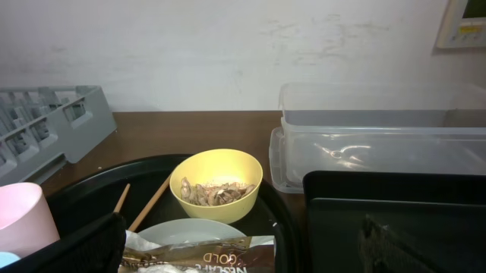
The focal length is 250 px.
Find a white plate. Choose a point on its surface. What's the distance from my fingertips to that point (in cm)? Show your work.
Where the fingertips would meet: pixel (240, 226), depth: about 9.5 cm
White plate: pixel (176, 231), depth: about 28.6 cm
Ahead = object depth - fingertip depth = 28.6 - 9.5 = 19.1 cm
Right of the fingertips: about -7.5 cm
Down from the fingertips: about 7.7 cm
Straight-line distance = sqrt(ahead^2 + right^2 + down^2) = sqrt(19.1^2 + (-7.5)^2 + 7.7^2) = 21.9 cm
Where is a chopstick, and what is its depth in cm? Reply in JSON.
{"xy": [140, 217], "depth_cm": 32.0}
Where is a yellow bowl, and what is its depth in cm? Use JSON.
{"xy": [216, 167], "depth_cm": 36.8}
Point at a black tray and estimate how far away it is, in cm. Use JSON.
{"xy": [83, 202], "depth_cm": 36.4}
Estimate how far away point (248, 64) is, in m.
0.58
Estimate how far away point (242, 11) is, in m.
0.53
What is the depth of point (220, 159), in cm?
36.7
